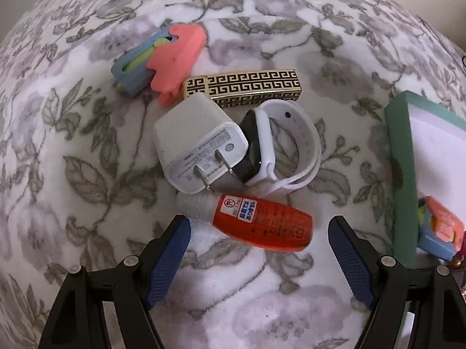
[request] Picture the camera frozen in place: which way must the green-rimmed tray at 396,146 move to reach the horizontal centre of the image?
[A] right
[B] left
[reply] [B]
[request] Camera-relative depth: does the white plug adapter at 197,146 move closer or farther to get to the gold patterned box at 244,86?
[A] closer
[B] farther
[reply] [B]
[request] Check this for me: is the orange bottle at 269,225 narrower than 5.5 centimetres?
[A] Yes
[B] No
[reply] [A]
